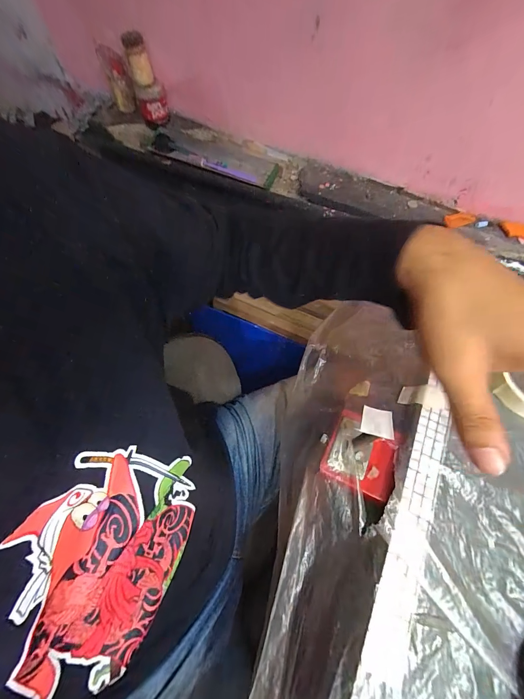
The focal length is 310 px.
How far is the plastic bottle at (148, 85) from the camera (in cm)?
78.6
